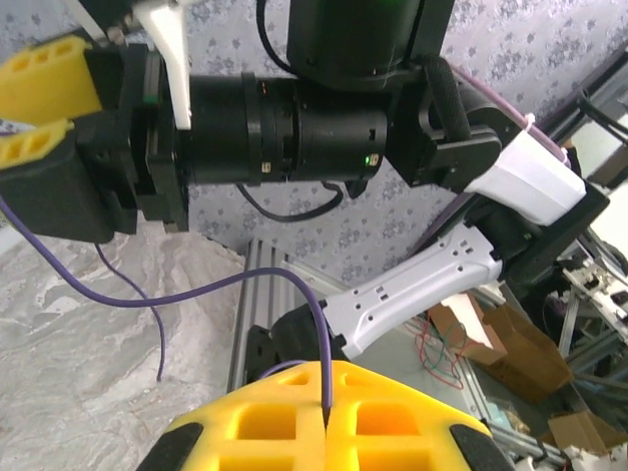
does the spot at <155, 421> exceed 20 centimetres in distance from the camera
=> Yes
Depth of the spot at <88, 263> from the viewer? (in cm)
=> About 47.9 centimetres
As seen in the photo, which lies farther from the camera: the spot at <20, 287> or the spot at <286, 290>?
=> The spot at <286, 290>
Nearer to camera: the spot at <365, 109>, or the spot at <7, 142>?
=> The spot at <7, 142>
